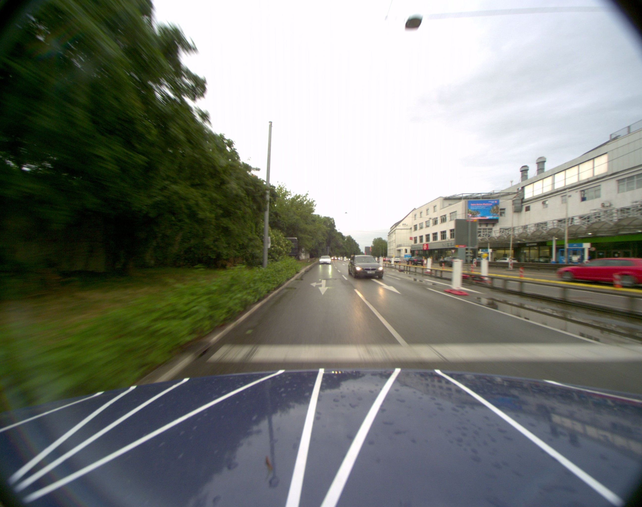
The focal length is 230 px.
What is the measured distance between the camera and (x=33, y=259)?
8619 mm

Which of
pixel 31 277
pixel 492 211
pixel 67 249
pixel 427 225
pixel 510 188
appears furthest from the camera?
pixel 427 225

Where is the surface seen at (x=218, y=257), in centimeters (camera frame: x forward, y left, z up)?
(1494, 686, -7)

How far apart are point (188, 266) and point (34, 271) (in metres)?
7.97

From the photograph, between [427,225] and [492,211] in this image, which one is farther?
[427,225]

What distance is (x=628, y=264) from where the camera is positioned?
10.6 meters

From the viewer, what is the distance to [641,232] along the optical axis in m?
24.6

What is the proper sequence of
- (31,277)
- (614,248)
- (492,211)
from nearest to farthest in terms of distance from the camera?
(31,277) → (614,248) → (492,211)

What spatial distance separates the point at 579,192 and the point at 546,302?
43009mm

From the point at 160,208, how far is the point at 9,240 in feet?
18.8

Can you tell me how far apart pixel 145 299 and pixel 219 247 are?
26.7 feet

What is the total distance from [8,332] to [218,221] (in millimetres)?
7544

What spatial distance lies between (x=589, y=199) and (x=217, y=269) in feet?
173

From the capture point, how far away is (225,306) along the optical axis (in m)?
4.97

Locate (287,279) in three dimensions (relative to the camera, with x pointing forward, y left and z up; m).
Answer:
(12.07, 1.84, -1.27)

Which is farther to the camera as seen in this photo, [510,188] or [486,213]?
[510,188]

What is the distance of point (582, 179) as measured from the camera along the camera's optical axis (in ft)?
111

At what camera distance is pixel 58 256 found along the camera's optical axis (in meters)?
9.16

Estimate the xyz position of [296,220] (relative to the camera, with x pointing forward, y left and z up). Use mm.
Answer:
(32411, 3732, 5103)

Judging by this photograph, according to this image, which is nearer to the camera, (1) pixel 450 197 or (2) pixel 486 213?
(2) pixel 486 213

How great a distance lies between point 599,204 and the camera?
3116cm

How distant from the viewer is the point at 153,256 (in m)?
13.7

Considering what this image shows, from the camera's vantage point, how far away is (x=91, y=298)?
262 inches
